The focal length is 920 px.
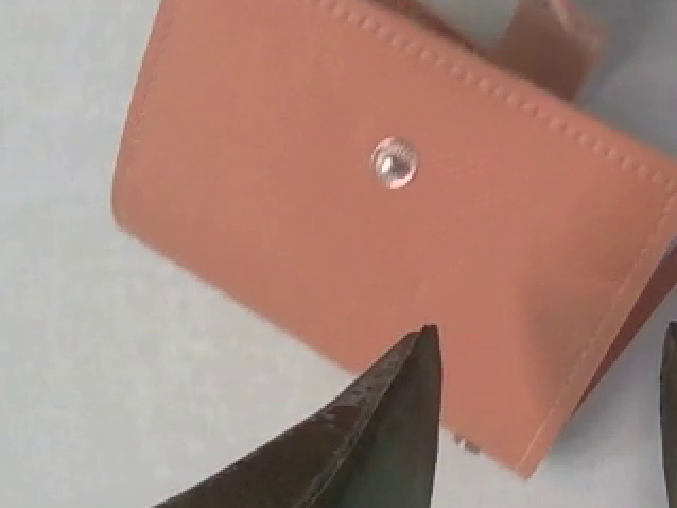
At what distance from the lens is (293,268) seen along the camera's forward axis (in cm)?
19.1

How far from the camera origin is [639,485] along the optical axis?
0.202 metres

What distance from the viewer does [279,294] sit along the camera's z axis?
195mm

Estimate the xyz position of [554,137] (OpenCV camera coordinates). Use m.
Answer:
(0.038, -0.021, 0.159)

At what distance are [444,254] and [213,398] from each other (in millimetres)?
83

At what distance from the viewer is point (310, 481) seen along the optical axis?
0.090m

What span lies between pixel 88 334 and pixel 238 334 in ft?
0.123

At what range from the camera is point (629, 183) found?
156 mm

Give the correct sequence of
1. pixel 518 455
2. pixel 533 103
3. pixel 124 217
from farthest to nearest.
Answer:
pixel 124 217 > pixel 518 455 > pixel 533 103

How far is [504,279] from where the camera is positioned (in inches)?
6.72

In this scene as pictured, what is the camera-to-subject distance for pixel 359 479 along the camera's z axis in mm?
90

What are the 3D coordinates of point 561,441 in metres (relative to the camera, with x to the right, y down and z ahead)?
(0.051, 0.043, 0.207)

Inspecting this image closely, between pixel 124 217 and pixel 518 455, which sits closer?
pixel 518 455

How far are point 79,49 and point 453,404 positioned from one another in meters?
0.121

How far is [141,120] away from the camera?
193 mm

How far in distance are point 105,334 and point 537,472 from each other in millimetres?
109

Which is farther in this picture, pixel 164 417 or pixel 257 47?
pixel 164 417

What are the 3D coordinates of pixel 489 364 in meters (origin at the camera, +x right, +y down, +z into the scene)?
(0.030, 0.022, 0.178)

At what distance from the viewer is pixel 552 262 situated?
0.167 metres

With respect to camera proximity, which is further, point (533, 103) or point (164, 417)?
point (164, 417)

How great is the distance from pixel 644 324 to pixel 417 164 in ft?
0.220

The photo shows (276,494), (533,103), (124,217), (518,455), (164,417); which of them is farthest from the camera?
(164,417)

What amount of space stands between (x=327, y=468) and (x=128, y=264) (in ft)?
0.491
